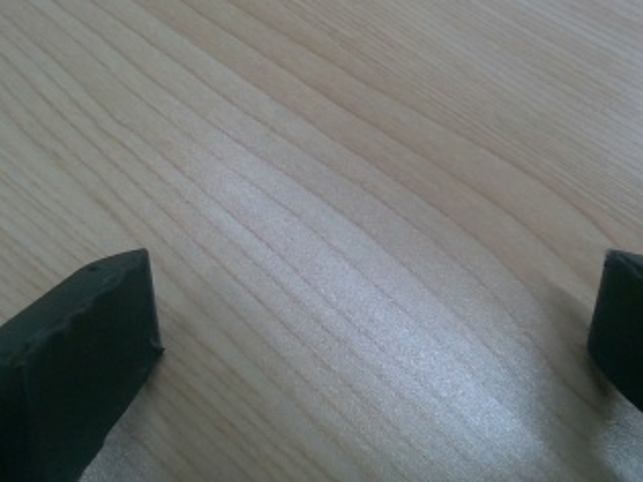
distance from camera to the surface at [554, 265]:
10 cm
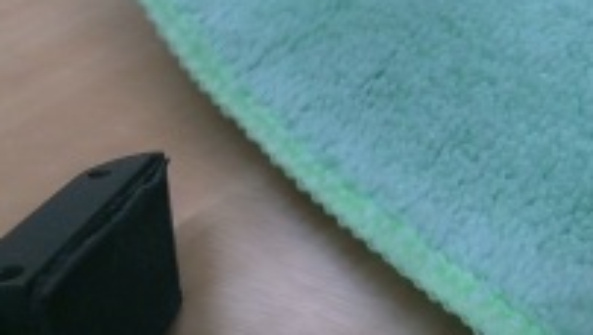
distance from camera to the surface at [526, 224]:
9 cm
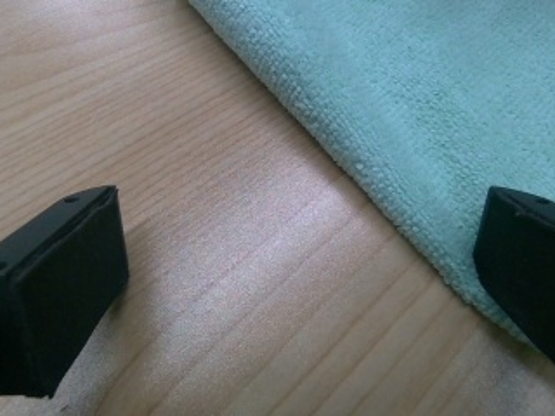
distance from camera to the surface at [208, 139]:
11 cm
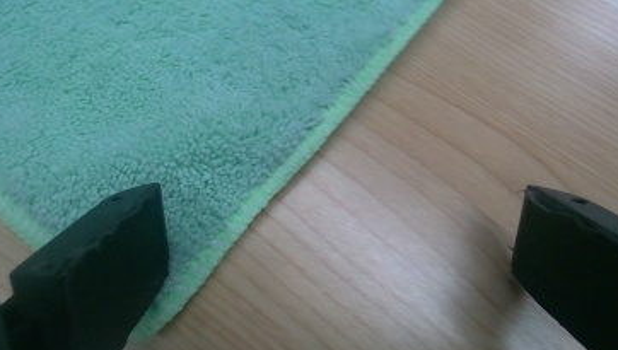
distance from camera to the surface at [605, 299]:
6 cm
